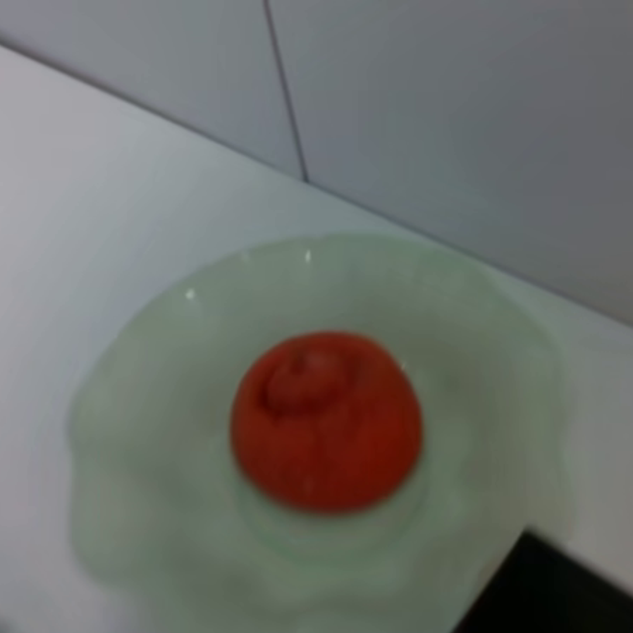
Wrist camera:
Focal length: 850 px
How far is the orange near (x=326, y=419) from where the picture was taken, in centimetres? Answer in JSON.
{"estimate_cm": 36.3}
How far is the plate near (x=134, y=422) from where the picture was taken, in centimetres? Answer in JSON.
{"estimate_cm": 38.6}
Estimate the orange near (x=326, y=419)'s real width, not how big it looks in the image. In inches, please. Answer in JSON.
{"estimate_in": 3.3}
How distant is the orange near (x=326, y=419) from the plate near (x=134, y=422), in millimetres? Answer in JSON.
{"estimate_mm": 91}
